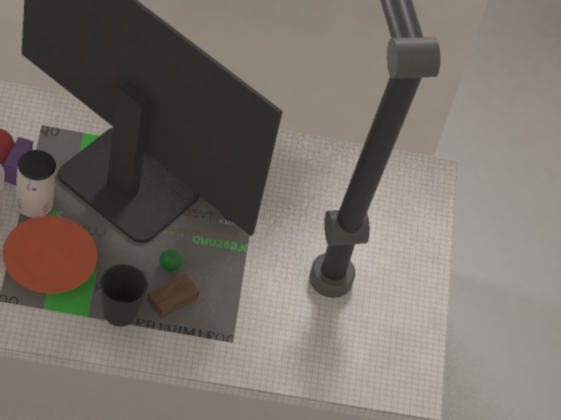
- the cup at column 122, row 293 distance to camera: 10.7ft.
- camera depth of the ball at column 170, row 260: 10.8ft.
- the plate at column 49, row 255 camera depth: 10.9ft.
